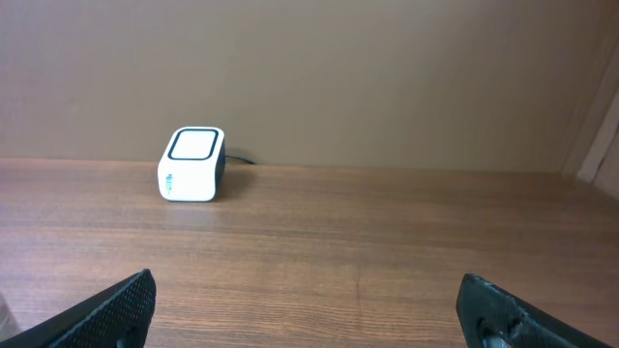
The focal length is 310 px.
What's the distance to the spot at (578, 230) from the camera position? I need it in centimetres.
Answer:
45.9 centimeters
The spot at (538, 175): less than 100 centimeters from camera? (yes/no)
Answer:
yes
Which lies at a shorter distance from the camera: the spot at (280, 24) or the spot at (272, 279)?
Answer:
the spot at (272, 279)
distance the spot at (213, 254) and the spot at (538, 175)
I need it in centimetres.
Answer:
64.7 centimeters
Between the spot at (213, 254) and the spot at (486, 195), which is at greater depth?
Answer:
the spot at (486, 195)
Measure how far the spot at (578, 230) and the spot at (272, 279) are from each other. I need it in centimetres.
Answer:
45.5 centimeters
